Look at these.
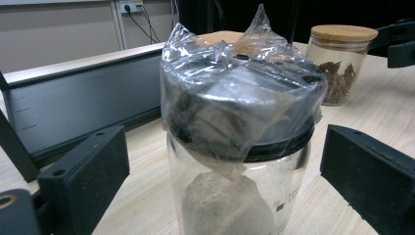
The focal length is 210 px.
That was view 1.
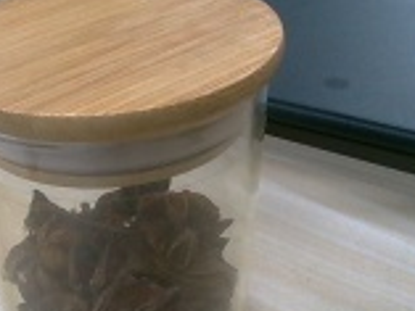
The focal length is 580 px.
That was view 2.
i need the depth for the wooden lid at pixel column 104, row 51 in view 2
Roughly 103mm.

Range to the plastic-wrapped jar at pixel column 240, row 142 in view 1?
Depth: 57mm.

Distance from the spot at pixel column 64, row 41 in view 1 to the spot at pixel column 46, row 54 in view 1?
My estimate is 133mm.

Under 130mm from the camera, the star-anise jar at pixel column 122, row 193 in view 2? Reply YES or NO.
YES.

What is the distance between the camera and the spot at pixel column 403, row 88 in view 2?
The depth is 247mm.

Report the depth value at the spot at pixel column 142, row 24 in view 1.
Estimated at 1628mm.

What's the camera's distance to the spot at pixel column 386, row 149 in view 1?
70mm.

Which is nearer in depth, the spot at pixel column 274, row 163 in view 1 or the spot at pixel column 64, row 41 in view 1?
Looks like the spot at pixel column 274, row 163 in view 1.

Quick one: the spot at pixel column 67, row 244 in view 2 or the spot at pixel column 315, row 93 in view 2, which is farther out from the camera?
My answer is the spot at pixel column 315, row 93 in view 2.

